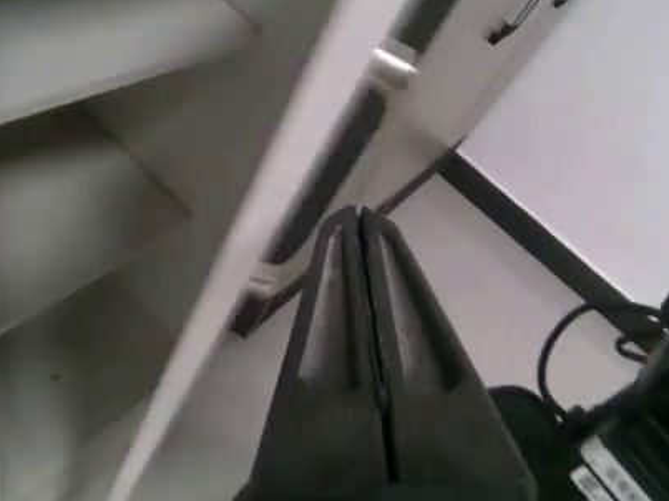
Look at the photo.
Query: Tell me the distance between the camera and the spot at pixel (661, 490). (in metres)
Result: about 0.211 m
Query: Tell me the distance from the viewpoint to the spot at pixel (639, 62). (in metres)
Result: about 0.841 m
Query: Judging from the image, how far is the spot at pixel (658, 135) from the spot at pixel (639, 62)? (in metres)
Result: about 0.123 m
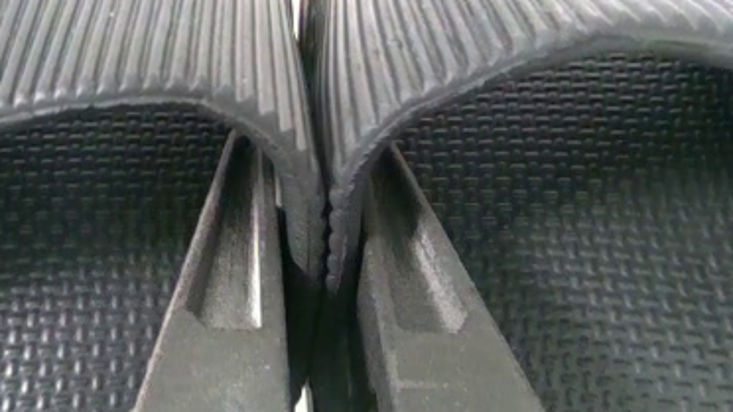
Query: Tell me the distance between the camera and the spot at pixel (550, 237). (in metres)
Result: about 0.126 m
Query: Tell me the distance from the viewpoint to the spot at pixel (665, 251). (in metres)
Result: about 0.127 m
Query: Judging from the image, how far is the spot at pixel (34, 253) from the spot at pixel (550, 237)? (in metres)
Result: about 0.094 m
